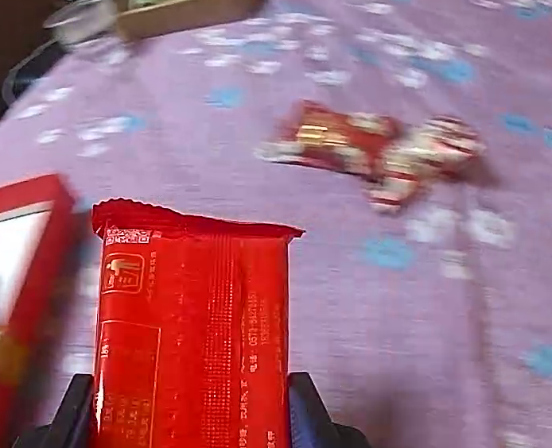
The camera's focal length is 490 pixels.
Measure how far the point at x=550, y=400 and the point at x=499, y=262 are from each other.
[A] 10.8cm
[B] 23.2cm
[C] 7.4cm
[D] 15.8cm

[C]

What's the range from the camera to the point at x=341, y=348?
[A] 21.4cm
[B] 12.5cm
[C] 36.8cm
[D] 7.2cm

[A]

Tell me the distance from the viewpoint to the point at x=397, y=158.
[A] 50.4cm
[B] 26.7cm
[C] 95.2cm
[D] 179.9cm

[B]

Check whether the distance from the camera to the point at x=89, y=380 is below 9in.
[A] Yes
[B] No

[A]

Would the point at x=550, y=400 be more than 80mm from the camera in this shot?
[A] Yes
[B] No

[A]

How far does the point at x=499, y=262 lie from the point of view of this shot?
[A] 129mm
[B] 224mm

[B]

